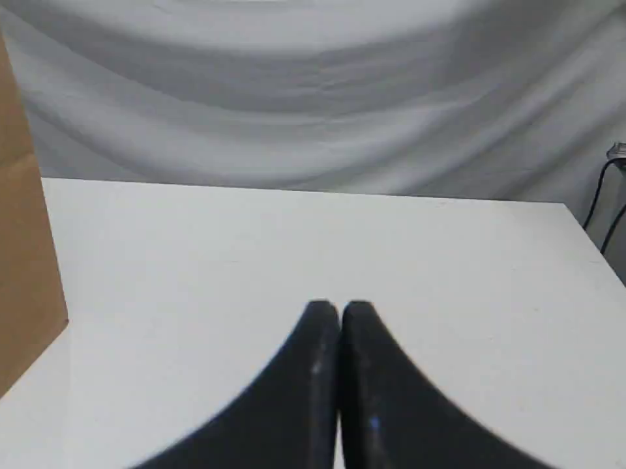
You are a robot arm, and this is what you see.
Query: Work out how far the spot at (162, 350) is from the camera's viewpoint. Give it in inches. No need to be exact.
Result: 18
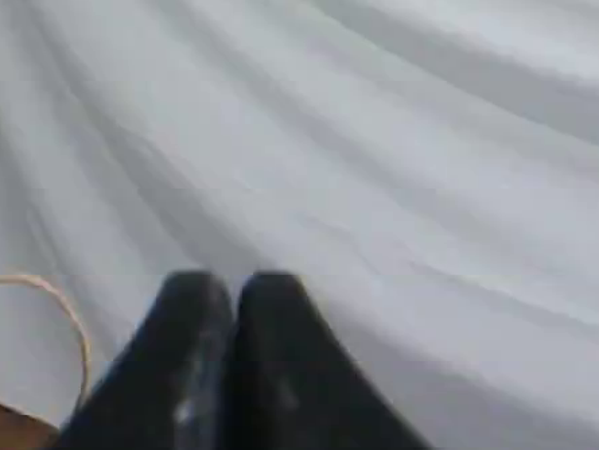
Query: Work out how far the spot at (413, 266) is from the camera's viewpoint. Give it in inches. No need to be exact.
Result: 52
